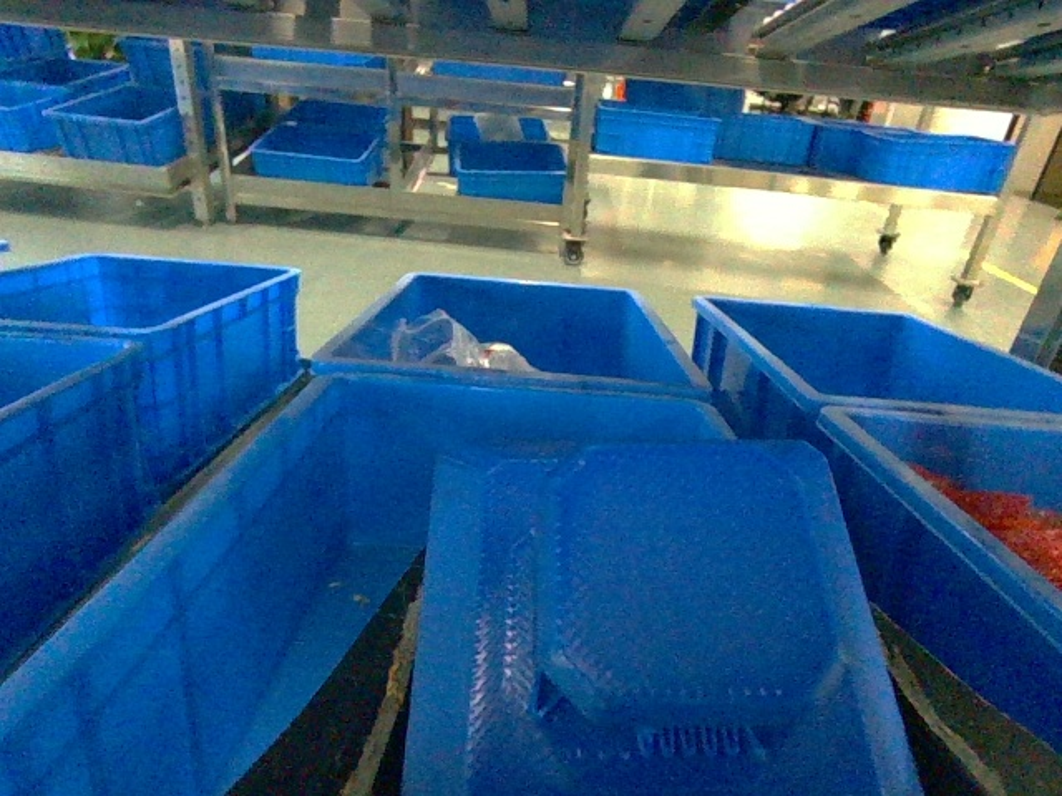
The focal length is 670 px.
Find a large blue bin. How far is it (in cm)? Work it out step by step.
Pixel: (647, 629)
Endpoints: (422, 618), (870, 618)
Size in pixels = 870 - 422 = 448 px
Physical size ~ 4.4 cm
Depth = focal length * physical size / size in pixels = 670 * 4.4 / 448 = 6.6 cm
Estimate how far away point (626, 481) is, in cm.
7.2
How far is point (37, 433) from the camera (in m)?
0.451
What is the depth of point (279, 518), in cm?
42.2
